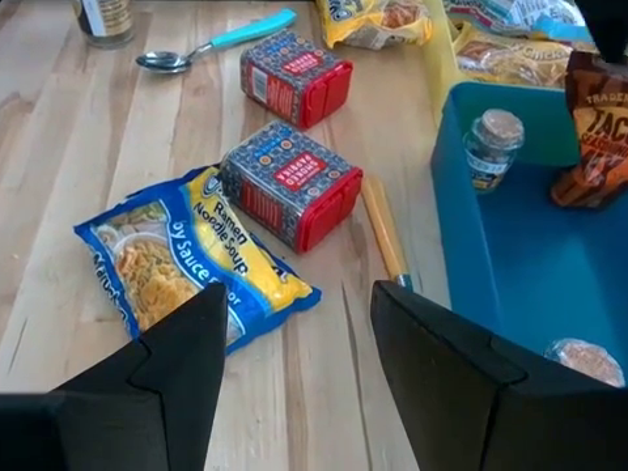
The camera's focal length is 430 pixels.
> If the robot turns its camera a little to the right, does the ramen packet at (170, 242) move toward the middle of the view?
no
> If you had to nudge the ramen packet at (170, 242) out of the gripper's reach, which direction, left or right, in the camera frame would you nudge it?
left
